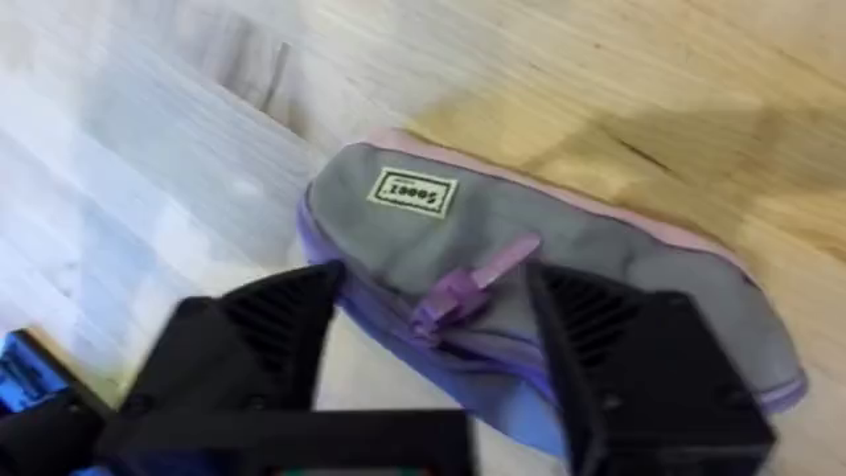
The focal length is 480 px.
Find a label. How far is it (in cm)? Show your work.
Pixel: (418, 192)
Edge pixels: (408, 210), (416, 172)
Size in pixels = sqrt((416 - 408)^2 + (210 - 172)^2) = 39 px
True size: about 1.9 cm
Depth = focal length * true size / size in pixels = 480 * 1.9 / 39 = 23.4 cm
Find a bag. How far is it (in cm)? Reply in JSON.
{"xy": [432, 220], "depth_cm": 21.6}
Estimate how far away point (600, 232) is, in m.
0.224
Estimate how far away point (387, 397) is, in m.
0.309
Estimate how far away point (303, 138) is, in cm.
30.5
